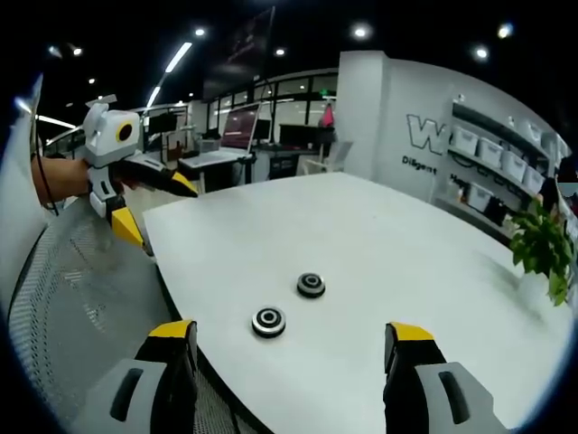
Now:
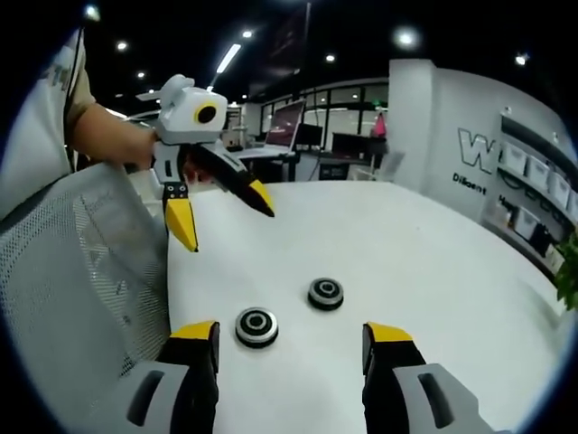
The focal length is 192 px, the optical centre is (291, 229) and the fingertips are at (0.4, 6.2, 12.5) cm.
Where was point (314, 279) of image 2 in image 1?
[300, 275]
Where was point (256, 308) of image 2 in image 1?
[267, 306]
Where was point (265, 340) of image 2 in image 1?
[276, 331]
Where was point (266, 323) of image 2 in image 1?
[277, 318]
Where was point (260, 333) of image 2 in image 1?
[272, 326]
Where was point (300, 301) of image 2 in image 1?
[291, 293]
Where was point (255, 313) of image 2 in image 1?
[267, 310]
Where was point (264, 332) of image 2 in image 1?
[275, 325]
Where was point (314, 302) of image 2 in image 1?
[303, 292]
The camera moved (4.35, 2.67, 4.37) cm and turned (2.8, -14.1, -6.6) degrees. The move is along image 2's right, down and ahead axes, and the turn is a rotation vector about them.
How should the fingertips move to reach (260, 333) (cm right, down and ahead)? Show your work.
Match in image 1: (272, 326)
Lens distortion: large, but it mostly cancels out here
Without the rotation = (272, 326) rotated by (-2.8, 14.1, 6.6) degrees = (308, 338)
Shift in x = 308 - 260 = 48 px
Pixels from centre = 308 - 291 = 17 px
Depth = (focal length × move right - pixels from centre × move ahead) / shift = (192 × 4.35 - 17 × 4.37) / 48 = (835.2 - 74.29) / 48 = 760.91 / 48 = 15.9 cm
Right of the camera ≈ -2.8 cm
Down from the camera ≈ 9.7 cm
Offset = (right, down, depth) - fingertips = (-2.8, 9.7, 15.9) - (0.4, 6.2, 12.5) = (-3.2, 3.5, 3.4) cm
Between the fingers? no
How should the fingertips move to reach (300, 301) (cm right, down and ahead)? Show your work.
Match in image 1: (291, 293)
Lens distortion: small
Without the rotation = (291, 293) rotated by (-2.8, 14.1, 6.6) degrees = (331, 308)
Shift in x = 331 - 300 = 31 px
Pixels from centre = 331 - 291 = 40 px
Depth = (focal length × move right - pixels from centre × move ahead) / shift = (192 × 4.35 - 40 × 4.37) / 31 = (835.2 - 174.8) / 31 = 660.4 / 31 = 21.3 cm
Right of the camera ≈ 1.1 cm
Down from the camera ≈ 8.4 cm
Offset = (right, down, depth) - fingertips = (1.1, 8.4, 21.3) - (0.4, 6.2, 12.5) = (0.7, 2.2, 8.8) cm
Between the fingers? no
